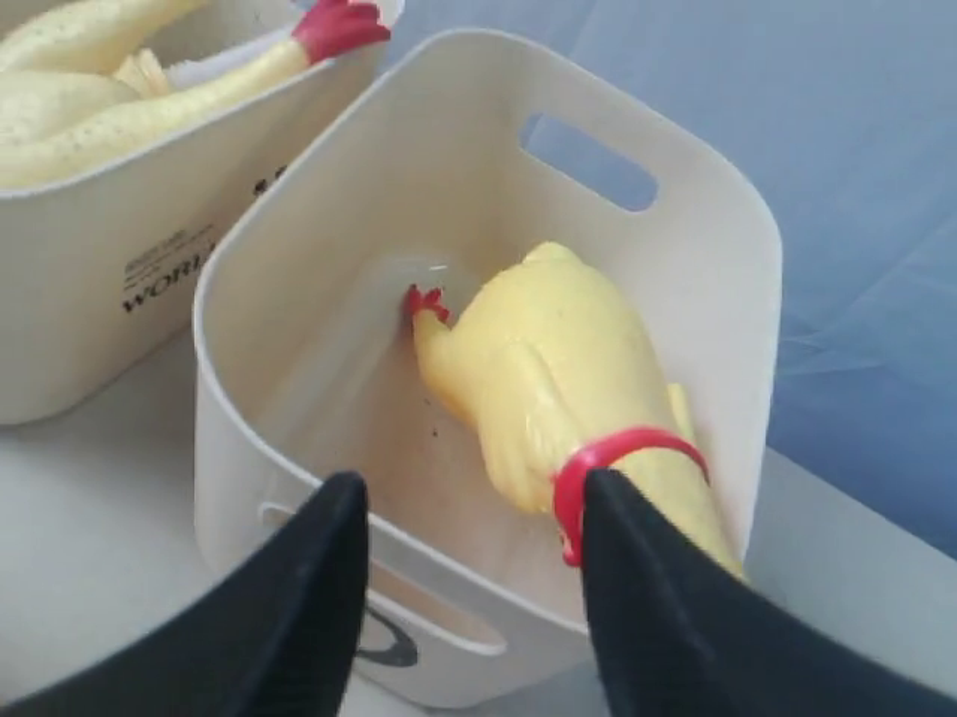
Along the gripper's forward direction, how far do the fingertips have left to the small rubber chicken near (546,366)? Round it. Around 12 cm to go.
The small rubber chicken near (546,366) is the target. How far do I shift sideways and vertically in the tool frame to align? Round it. Move 2 cm to the right and 2 cm down.
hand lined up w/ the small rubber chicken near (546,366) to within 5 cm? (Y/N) Y
